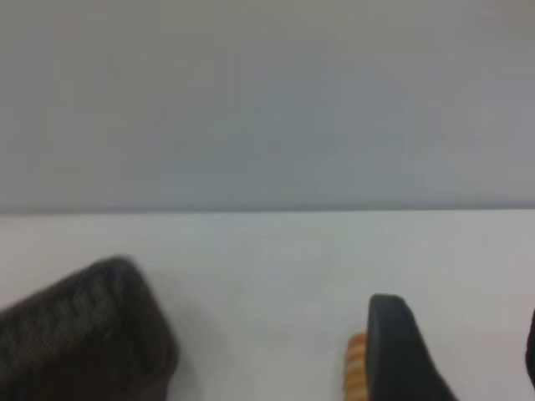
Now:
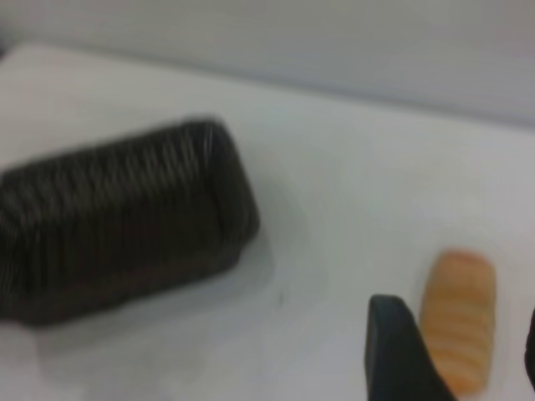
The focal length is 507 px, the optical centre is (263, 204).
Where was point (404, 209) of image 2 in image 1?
[310, 307]
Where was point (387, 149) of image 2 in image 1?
[285, 256]
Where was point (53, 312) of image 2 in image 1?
out of view
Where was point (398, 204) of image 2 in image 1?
[304, 303]
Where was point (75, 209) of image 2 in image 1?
out of view
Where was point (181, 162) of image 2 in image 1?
[95, 307]
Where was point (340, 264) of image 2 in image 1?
[264, 372]
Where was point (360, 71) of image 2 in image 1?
[248, 193]
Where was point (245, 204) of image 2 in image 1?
[163, 334]
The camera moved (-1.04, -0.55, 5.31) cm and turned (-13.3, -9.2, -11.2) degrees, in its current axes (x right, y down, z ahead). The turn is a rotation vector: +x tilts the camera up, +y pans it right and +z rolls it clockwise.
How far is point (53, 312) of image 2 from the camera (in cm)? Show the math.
Match in image 1: out of view, so can't triangulate
Depth ≈ 47.4 cm
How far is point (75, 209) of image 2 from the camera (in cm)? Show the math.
Match in image 1: out of view, so can't triangulate
Depth ≈ 57.5 cm
